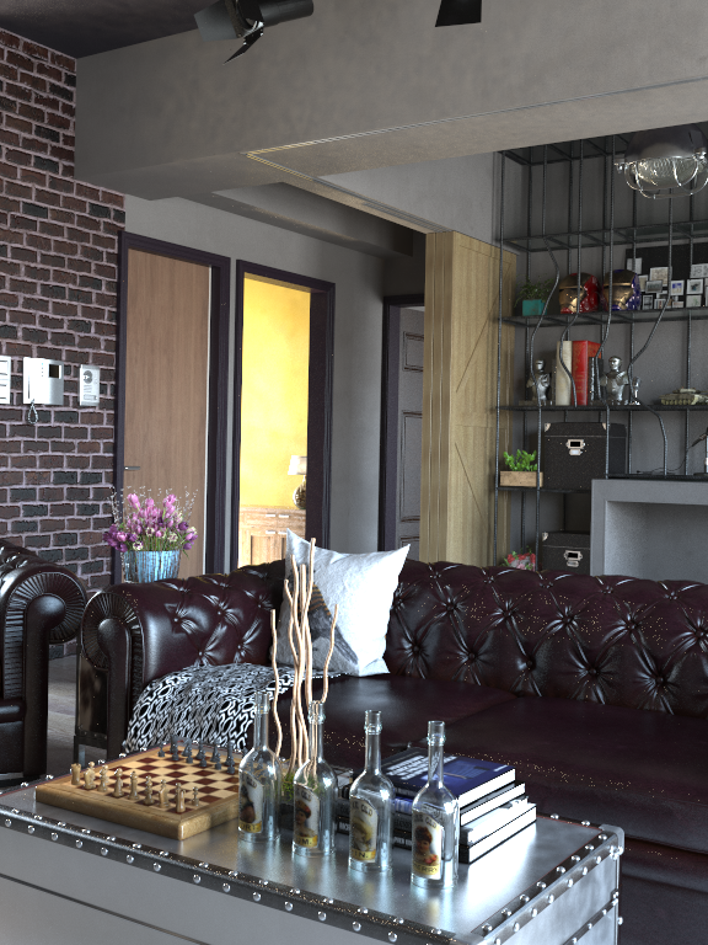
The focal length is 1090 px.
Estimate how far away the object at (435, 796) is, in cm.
195.6
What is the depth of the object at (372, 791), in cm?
202.7
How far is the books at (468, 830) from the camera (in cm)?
223.7
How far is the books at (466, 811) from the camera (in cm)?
224.7
